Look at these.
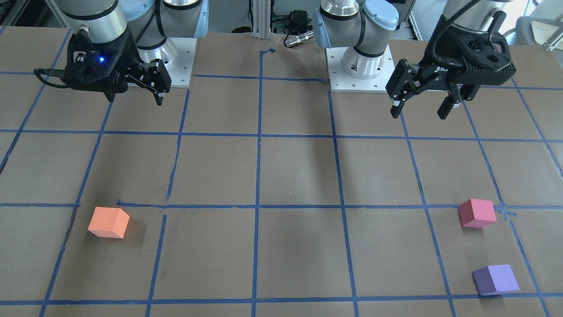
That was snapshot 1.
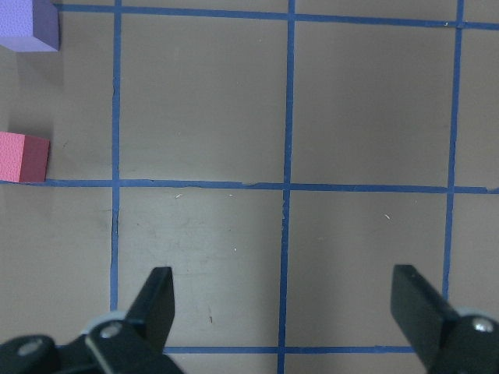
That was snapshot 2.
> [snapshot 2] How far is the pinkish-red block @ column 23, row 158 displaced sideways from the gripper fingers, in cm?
The lateral move that lines the hand up with the pinkish-red block @ column 23, row 158 is 30.4cm left.
